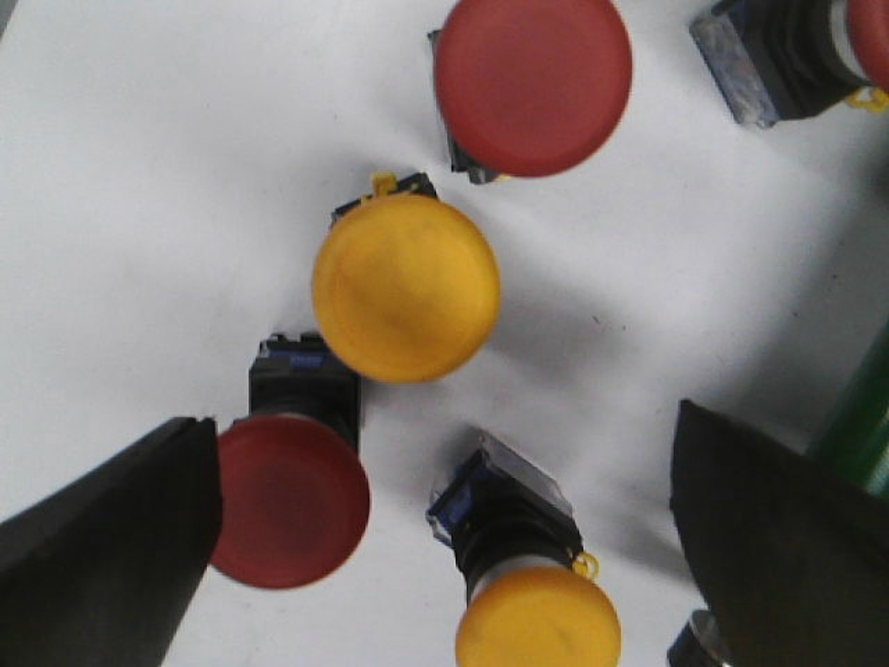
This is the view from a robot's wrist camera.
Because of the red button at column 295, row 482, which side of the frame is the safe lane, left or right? Right.
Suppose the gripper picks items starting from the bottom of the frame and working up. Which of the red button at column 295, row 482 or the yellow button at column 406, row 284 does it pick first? The red button.
